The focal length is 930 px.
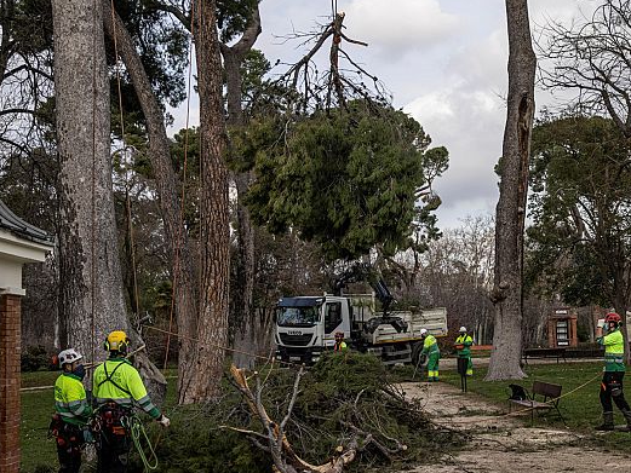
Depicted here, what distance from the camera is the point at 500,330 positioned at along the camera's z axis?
2562cm

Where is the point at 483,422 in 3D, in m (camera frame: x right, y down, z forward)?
(3.11, 3.45, 17.27)

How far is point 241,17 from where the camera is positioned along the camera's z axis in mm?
28151

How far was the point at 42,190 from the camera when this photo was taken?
74.4 feet

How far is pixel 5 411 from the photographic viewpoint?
363 inches

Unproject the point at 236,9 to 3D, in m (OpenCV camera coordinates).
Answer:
(-2.35, -6.80, 27.68)

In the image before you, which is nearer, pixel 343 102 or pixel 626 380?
pixel 343 102

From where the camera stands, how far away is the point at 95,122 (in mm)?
14238

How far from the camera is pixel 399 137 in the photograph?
2186cm

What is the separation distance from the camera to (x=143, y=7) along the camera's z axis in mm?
24679

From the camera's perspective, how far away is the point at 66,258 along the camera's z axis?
1421 cm

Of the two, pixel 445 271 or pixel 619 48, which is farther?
pixel 445 271

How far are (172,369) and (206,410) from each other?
1087 inches

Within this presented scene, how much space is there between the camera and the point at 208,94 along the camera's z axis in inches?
667

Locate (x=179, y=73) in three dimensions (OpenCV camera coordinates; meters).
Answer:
(-3.98, -4.79, 27.13)

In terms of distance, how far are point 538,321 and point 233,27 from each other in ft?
151

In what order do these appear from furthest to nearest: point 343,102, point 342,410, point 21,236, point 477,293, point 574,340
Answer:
point 477,293 > point 574,340 > point 343,102 > point 342,410 > point 21,236

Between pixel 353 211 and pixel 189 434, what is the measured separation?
1060 cm

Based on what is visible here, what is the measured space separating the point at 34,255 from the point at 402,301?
28.6 m

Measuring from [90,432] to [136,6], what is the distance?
1661 centimetres

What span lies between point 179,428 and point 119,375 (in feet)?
6.77

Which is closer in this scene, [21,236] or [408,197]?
[21,236]

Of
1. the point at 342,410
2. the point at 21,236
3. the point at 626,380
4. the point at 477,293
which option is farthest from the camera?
the point at 477,293
